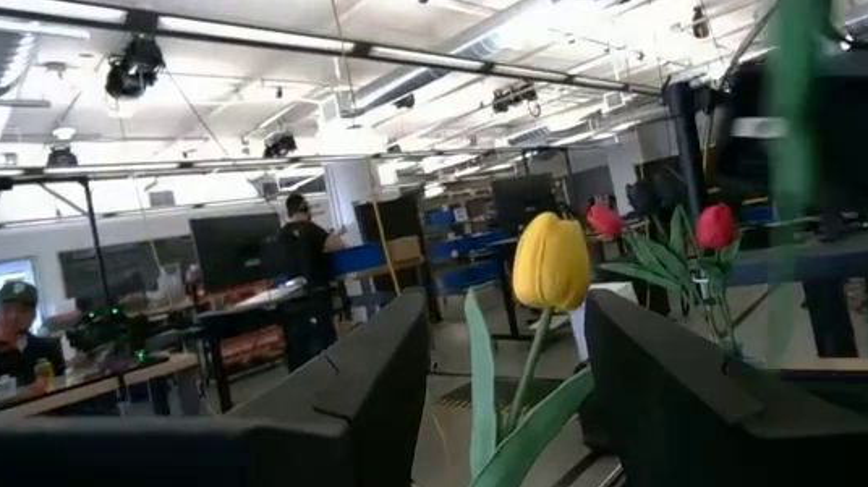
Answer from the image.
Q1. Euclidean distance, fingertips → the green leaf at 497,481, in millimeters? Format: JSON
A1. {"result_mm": 146}

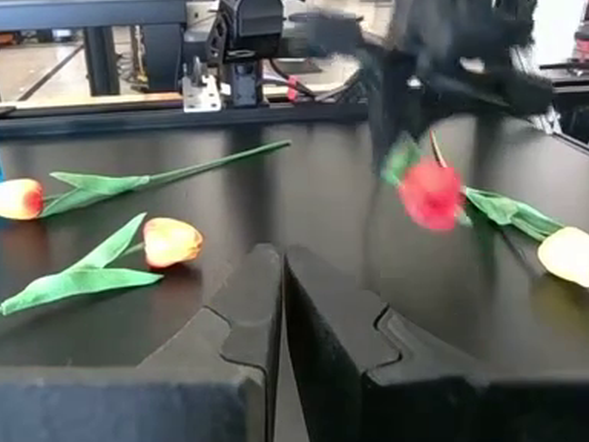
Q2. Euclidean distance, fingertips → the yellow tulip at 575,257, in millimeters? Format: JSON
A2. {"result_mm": 303}

